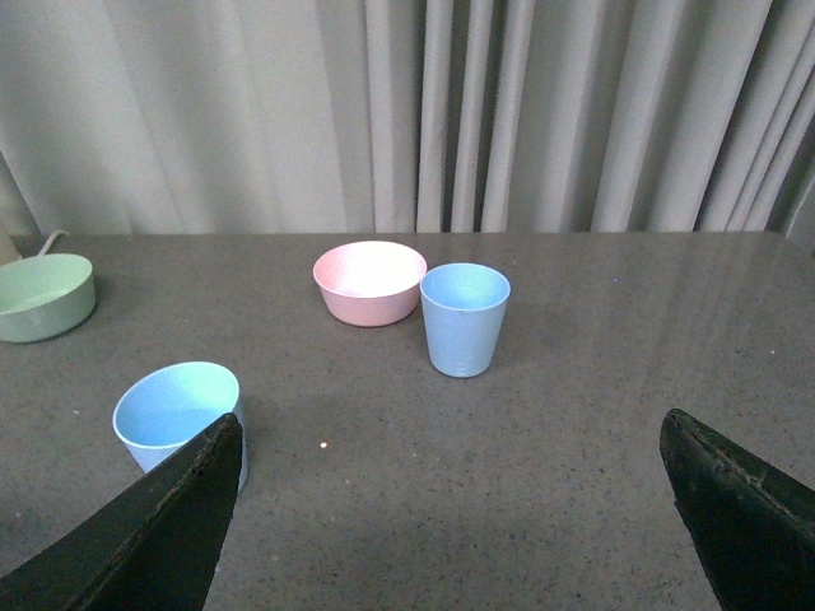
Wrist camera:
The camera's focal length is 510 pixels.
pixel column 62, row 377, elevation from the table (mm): 0
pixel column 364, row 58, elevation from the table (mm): 225
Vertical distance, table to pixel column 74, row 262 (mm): 34
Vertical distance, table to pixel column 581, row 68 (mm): 214
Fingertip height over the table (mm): 230
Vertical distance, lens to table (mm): 304
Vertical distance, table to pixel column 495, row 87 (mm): 192
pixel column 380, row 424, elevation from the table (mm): 0
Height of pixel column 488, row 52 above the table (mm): 231
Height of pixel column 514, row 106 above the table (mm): 174
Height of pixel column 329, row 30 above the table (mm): 255
